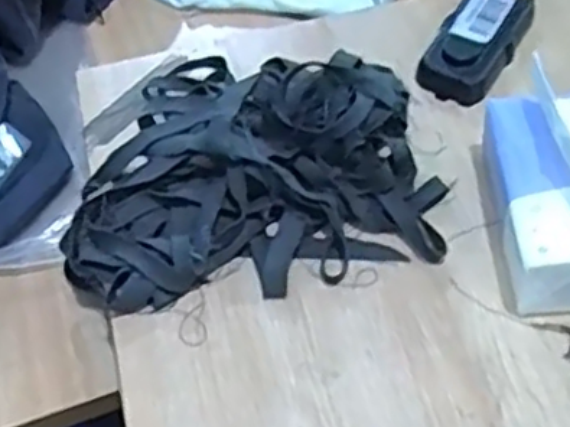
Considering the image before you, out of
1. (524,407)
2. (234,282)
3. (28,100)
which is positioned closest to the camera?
(524,407)

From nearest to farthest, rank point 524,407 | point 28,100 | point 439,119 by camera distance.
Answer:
point 524,407 → point 439,119 → point 28,100

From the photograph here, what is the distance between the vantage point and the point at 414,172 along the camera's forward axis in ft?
1.741

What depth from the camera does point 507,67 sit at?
0.610m

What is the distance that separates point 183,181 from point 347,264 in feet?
0.360

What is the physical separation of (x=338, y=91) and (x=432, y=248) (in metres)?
0.111

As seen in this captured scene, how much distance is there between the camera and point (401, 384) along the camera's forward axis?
474 mm

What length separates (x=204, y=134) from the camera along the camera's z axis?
20.48 inches

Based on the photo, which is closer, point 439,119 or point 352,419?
point 352,419

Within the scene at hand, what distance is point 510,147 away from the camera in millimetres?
507

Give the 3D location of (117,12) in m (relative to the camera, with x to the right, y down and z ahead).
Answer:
(-0.141, -0.170, 0.725)

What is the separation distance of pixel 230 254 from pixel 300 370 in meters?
0.084

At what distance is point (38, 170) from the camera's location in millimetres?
603

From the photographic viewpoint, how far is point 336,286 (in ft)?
1.675

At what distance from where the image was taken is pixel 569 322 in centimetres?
48.9

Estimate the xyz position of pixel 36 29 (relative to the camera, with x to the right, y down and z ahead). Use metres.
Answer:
(-0.196, -0.146, 0.678)

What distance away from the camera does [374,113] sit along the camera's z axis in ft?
1.721

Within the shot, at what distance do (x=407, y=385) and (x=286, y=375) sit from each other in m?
0.066

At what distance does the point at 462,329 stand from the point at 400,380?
0.047m

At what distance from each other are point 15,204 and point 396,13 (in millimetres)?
308

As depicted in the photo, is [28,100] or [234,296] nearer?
[234,296]

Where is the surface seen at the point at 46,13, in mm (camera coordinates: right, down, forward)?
(-191, -161, 688)
